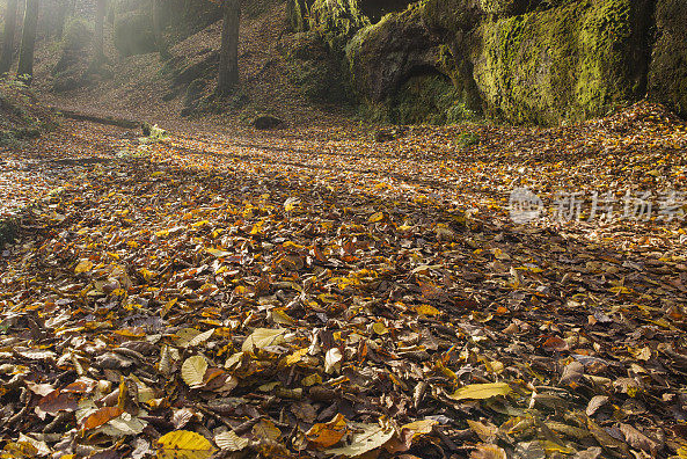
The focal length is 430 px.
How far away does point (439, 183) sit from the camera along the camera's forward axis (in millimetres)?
6755

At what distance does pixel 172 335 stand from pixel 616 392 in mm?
2182

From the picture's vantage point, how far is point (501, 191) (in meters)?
6.25

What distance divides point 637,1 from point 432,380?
8.22 metres

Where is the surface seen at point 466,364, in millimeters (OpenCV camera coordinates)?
(596, 661, 2258)

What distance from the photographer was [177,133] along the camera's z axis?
11.7 meters

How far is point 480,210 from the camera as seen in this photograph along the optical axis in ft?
17.1

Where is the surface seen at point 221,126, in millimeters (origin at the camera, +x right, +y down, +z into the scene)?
(-3927, -3305, 13500)

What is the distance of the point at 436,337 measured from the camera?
8.28 ft

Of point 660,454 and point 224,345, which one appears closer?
point 660,454

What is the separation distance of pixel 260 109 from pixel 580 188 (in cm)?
1060

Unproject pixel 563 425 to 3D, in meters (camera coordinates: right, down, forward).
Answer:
(0.88, 0.79, 1.90)

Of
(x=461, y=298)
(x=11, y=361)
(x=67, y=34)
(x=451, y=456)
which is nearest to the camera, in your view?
(x=451, y=456)

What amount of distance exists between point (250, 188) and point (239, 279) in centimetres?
292

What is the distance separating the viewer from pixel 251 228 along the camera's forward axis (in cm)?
407

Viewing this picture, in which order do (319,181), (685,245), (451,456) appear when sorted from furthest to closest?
1. (319,181)
2. (685,245)
3. (451,456)

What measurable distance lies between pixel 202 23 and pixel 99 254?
19.1 m

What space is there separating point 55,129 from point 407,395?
11614 millimetres

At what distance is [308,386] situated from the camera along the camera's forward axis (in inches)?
78.5

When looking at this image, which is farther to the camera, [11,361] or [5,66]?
[5,66]

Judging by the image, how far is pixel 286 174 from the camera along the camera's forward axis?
691 cm

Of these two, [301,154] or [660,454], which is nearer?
[660,454]

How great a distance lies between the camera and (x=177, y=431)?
63.5 inches
